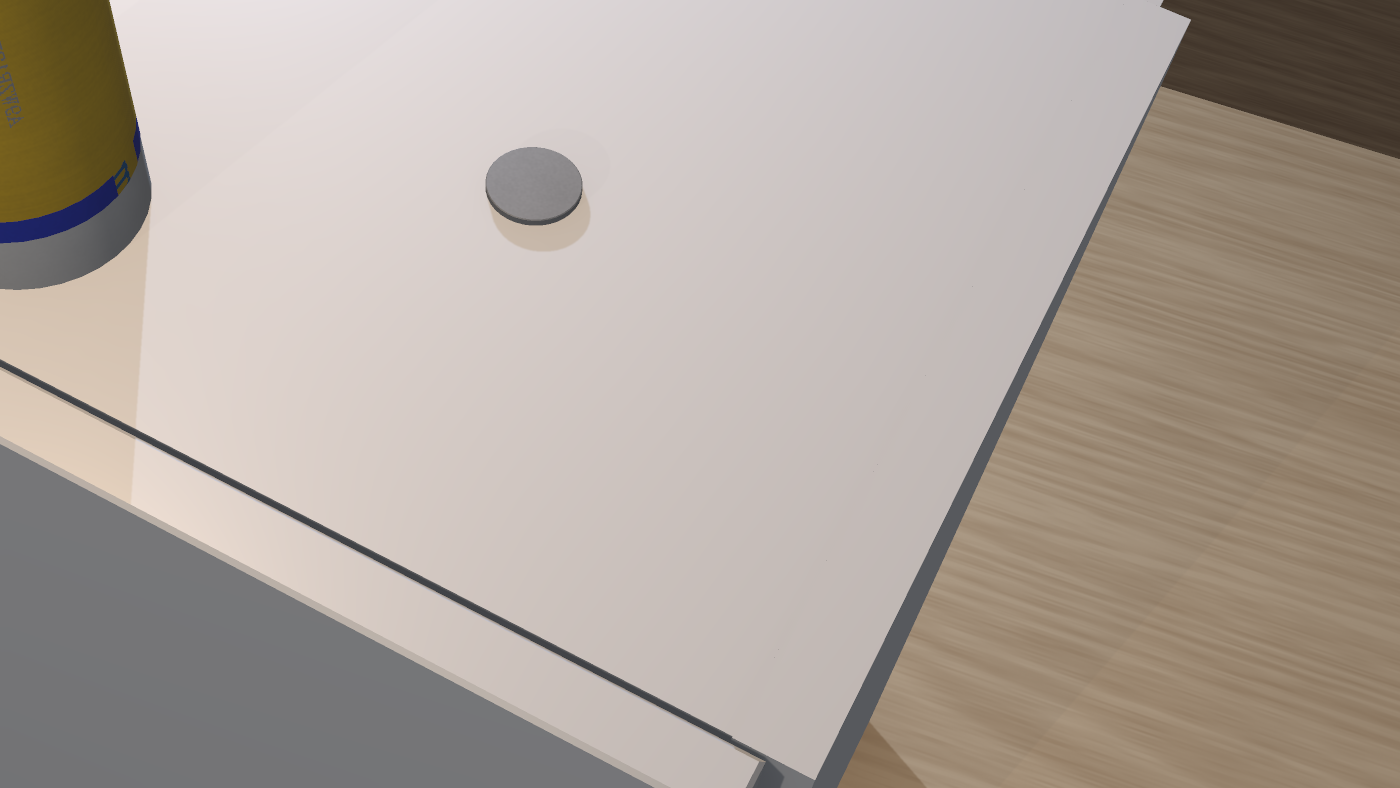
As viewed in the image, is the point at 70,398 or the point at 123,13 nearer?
the point at 70,398

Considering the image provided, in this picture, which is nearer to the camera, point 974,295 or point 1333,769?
point 974,295

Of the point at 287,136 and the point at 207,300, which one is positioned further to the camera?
the point at 287,136

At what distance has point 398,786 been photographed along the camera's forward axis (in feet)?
1.227

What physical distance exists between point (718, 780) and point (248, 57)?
19.6 centimetres

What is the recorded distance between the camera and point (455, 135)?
386mm

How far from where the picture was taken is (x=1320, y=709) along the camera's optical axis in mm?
813

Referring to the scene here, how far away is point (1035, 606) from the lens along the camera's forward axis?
82.8 cm

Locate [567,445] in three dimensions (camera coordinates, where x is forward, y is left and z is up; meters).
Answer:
(0.344, 0.026, -0.010)

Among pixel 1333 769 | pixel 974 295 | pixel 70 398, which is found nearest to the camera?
pixel 70 398

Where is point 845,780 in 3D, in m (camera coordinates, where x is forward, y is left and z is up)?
(0.769, -0.064, -0.170)

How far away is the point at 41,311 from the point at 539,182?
10.5cm

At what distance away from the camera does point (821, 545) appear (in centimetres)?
33.8

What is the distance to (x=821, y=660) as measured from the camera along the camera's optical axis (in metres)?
0.323

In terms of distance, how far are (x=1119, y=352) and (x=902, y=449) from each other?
595 mm

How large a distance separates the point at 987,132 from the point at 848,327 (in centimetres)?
6.8

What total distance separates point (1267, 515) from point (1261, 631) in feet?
0.218

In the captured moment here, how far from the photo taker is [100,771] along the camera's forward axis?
0.486 metres

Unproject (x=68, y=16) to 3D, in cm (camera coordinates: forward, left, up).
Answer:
(30.7, 11.1, 6.6)

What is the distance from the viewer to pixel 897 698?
0.793m

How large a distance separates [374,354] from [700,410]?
6.6cm

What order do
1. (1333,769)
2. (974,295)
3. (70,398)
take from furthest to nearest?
(1333,769)
(974,295)
(70,398)

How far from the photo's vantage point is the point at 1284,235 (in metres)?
0.977
